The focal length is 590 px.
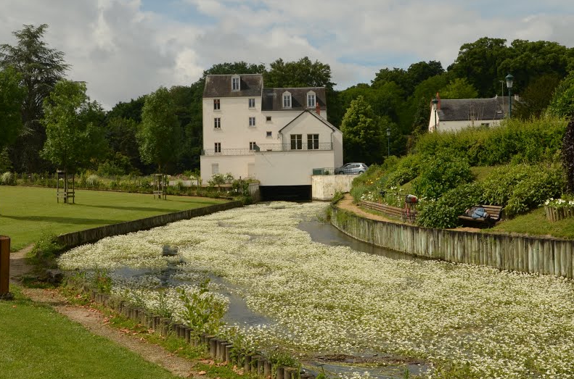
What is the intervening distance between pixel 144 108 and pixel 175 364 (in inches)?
2044

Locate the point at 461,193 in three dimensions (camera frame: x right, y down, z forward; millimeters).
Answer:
(7490, 152, 25506)

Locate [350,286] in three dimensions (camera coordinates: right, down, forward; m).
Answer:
(1.82, 2.80, 17.22)

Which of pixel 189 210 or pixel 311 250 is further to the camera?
pixel 189 210

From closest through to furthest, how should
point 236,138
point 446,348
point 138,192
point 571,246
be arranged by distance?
point 446,348, point 571,246, point 138,192, point 236,138

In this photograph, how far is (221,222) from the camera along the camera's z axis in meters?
38.8

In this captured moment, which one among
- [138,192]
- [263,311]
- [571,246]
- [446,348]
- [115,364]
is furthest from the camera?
[138,192]

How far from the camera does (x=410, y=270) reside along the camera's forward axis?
65.3 ft

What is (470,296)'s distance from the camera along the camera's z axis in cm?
1550

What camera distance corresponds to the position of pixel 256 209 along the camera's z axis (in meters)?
51.8

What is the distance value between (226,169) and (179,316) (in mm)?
57928

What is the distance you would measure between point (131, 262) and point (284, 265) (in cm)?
569

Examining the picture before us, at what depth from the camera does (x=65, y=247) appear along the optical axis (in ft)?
81.5

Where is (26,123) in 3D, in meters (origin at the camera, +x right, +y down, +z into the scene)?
(-32.83, -8.33, 74.52)

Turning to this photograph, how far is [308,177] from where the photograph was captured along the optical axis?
66.7 m

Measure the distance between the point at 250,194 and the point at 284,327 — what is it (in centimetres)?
4829

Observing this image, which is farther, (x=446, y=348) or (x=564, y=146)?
(x=564, y=146)

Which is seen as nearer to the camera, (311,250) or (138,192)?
(311,250)

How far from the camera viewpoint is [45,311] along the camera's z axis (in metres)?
12.9

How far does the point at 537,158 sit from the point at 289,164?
4021 cm

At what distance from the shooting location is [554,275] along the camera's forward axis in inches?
695

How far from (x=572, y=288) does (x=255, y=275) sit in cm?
924

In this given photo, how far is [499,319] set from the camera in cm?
1322
